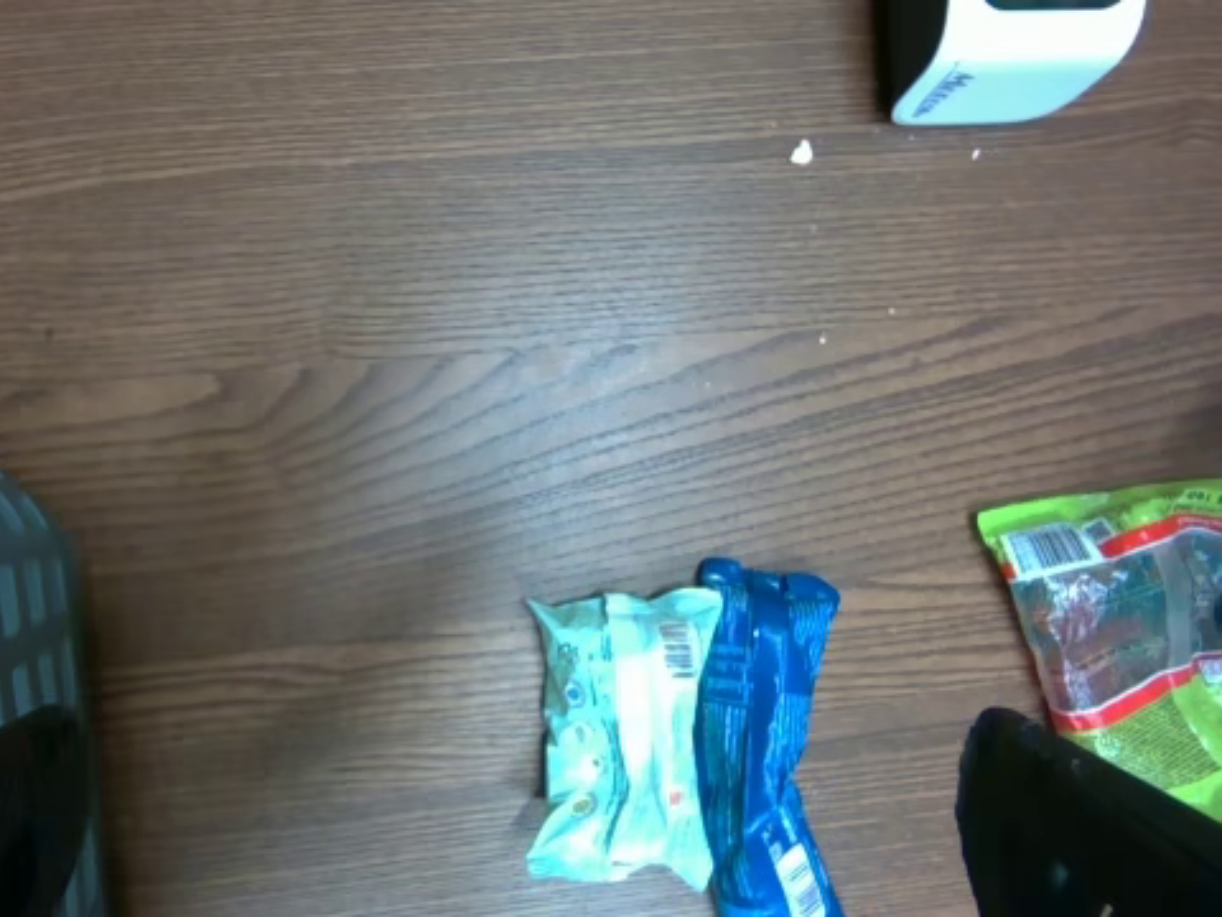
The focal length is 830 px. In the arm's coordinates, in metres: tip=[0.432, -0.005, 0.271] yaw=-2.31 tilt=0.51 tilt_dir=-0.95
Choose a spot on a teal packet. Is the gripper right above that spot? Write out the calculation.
Teal packet: pixel (625, 645)
Where the gripper would land: (438, 559)
Gap right in the image ≈ 0.079 m
Gap up in the image ≈ -0.035 m
Image right, in the arm's axes = (cos(yaw), sin(yaw)) = (cos(-2.31), sin(-2.31)) = (-0.674, -0.739)
Image up, in the arm's axes = (-sin(yaw), cos(yaw)) = (0.739, -0.674)
Move = gap right × image right + gap up × image up = 0.079 × (-0.674, -0.739) + (-0.035) × (0.739, -0.674) = (-0.079, -0.035) m
Target = tip + move = (0.432, -0.005) + (-0.079, -0.035) = (0.353, -0.040) m
Distance to move = √((-0.079)² + (-0.035)²) = 0.086 m
Lined up (within 0.02 m)? 0.086 ≥ 0.02, so no
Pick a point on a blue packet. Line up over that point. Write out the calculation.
Blue packet: pixel (744, 806)
Where the gripper would land: (438, 559)
Gap right in the image ≈ 0.128 m
Gap up in the image ≈ -0.101 m
Image right, in the arm's axes = (cos(yaw), sin(yaw)) = (cos(-2.31), sin(-2.31)) = (-0.674, -0.739)
Image up, in the arm's axes = (-sin(yaw), cos(yaw)) = (0.739, -0.674)
Move = gap right × image right + gap up × image up = 0.128 × (-0.674, -0.739) + (-0.101) × (0.739, -0.674) = (-0.161, -0.027) m
Target = tip + move = (0.432, -0.005) + (-0.161, -0.027) = (0.271, -0.032) m
Distance to move = √((-0.161)² + (-0.027)²) = 0.163 m
Lined up before the move (within 0.02 m)? 0.163 ≥ 0.02, so no
